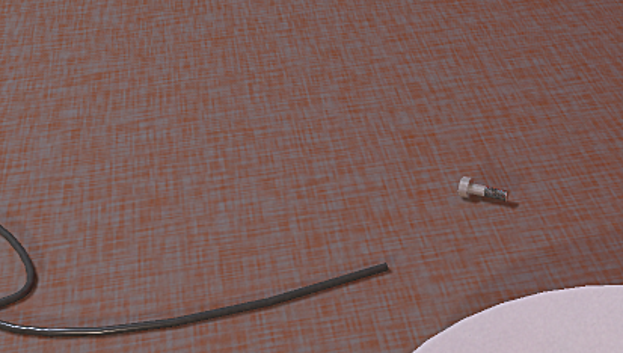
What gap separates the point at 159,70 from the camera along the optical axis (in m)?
0.75

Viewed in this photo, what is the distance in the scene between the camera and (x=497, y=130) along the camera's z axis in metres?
0.65

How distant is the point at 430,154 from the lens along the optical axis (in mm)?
635

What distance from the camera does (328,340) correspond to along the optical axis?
1.672 feet

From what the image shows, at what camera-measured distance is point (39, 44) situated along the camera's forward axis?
0.80m

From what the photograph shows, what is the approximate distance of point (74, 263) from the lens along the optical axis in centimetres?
57.8

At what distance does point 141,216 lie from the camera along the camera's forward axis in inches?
23.97

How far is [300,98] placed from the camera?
704mm
